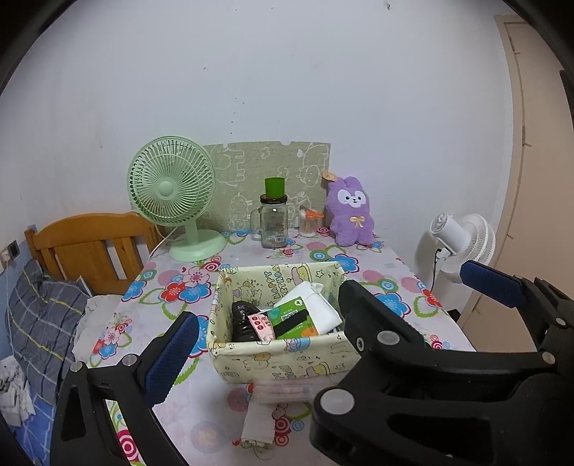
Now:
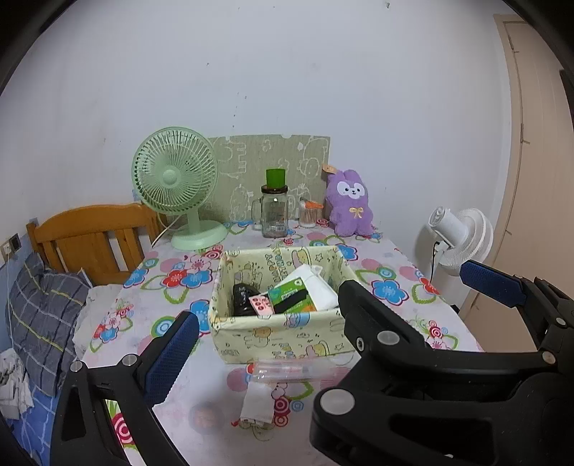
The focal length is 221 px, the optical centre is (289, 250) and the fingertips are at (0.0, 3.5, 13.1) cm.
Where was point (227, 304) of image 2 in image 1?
[226, 324]
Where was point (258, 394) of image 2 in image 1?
[259, 414]
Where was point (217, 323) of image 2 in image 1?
[216, 348]
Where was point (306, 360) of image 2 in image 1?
[307, 380]
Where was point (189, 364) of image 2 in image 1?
[190, 382]
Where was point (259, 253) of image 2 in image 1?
[258, 270]
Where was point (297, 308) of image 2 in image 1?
[298, 331]
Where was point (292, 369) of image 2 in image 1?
[293, 390]
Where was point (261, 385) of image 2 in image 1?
[262, 406]
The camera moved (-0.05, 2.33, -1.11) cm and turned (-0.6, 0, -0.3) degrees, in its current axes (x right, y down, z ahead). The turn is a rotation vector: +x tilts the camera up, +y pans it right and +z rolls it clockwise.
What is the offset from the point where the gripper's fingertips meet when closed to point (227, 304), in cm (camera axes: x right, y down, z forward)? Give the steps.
Same point in image 1: (226, 324)
Lens distortion: too large to triangulate
Estimated depth ≈ 30.8 cm
Right of the camera ≈ -9.0 cm
Down from the camera ≈ 7.8 cm
From the fingertips = (right, down, depth) - fingertips = (-9.0, 7.8, 30.8) - (0.0, 3.5, 13.1) = (-9.0, 4.3, 17.7) cm
If I closed now, would that point be between the fingertips? no
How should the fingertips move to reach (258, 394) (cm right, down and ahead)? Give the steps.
Same point in image 1: (259, 414)
Lens distortion: too large to triangulate
Estimated depth ≈ 22.7 cm
Right of the camera ≈ -3.8 cm
Down from the camera ≈ 17.5 cm
From the fingertips = (right, down, depth) - fingertips = (-3.8, 17.5, 22.7) - (0.0, 3.5, 13.1) = (-3.8, 14.0, 9.6) cm
If I closed now, would that point be between the fingertips? no
